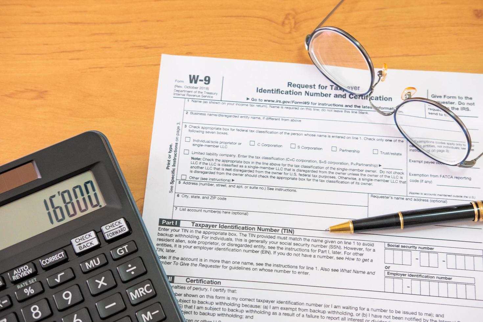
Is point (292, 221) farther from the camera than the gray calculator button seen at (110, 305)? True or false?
true
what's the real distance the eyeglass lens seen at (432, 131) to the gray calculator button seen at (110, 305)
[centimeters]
about 20.3cm
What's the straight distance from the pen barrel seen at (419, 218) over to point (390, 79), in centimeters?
about 8.6cm
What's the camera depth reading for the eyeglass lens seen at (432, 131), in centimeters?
about 29.2cm
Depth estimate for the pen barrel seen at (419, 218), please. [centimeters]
about 27.3cm
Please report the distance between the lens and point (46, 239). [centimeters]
about 24.3cm
